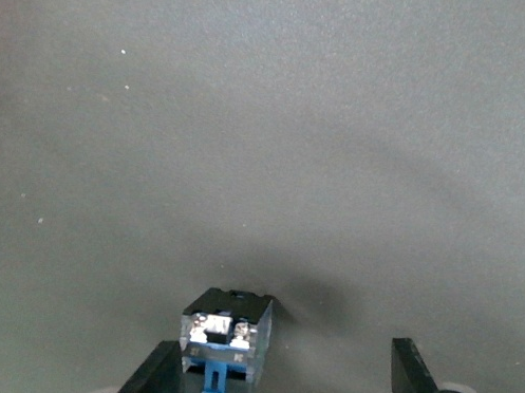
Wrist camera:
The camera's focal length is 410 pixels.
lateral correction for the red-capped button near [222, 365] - Left by 2.4 cm
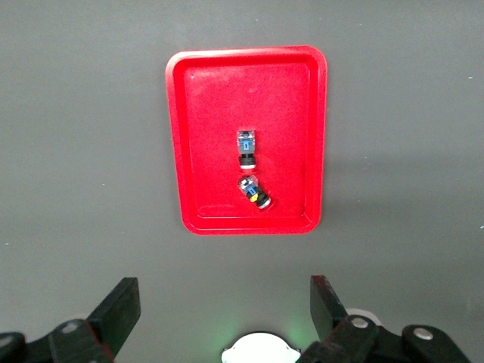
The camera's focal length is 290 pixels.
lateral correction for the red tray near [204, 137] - Left by 6.4 cm
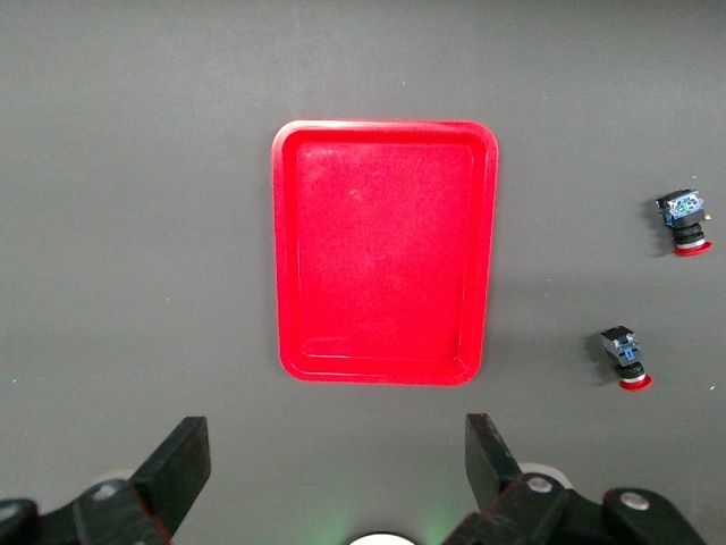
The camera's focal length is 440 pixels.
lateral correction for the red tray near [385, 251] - Right by 3.3 cm
